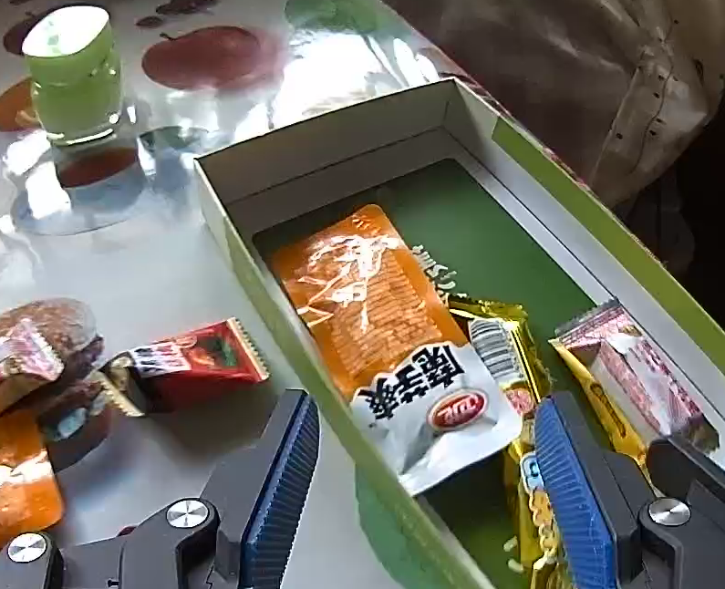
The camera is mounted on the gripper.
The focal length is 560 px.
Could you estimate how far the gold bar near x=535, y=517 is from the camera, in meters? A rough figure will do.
0.17
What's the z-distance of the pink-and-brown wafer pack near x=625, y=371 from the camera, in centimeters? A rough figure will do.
19
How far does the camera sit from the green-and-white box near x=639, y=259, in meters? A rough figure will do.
0.23
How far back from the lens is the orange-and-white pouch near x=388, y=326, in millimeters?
216
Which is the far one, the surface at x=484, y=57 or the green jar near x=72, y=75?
surface at x=484, y=57
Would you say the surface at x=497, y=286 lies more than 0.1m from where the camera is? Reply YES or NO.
YES.
